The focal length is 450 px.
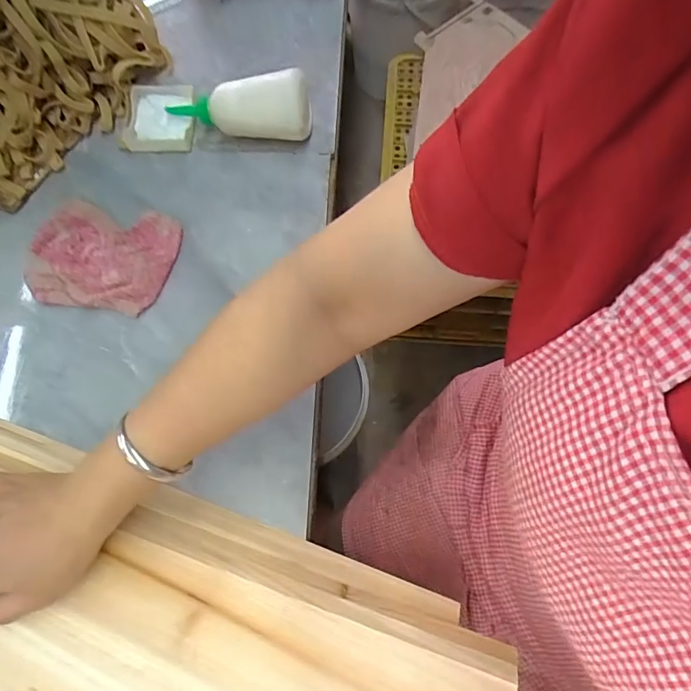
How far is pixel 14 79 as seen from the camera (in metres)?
0.448

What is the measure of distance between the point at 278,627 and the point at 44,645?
0.569ft

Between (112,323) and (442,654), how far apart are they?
39.9 centimetres

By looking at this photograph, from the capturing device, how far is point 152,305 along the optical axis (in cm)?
44.0

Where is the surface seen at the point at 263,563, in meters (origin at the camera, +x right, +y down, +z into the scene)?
(-0.064, 0.171, 0.352)

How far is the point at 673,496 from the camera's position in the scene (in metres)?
0.140

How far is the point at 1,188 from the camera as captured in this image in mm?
473

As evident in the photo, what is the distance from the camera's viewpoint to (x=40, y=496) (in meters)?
0.318

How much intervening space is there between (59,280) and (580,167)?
45.9 centimetres

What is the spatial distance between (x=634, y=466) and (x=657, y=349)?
40 mm

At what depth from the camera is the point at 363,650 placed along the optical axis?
319 millimetres

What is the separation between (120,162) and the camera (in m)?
0.490

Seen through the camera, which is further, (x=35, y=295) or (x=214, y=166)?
(x=214, y=166)

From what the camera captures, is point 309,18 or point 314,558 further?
point 309,18

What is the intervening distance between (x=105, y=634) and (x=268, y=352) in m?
0.250

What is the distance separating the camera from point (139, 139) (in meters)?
0.492

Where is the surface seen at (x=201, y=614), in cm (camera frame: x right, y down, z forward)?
(-10.6, 19.8, 33.1)

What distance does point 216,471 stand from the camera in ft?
1.278

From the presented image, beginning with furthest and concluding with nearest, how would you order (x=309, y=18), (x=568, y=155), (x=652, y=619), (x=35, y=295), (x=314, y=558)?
(x=309, y=18)
(x=35, y=295)
(x=314, y=558)
(x=652, y=619)
(x=568, y=155)

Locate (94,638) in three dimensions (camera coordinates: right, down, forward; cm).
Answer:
(-18.4, 21.5, 33.0)

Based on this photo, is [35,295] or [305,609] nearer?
[305,609]

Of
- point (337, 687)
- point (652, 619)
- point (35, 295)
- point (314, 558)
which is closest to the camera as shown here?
point (652, 619)

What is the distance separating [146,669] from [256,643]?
3.13 inches
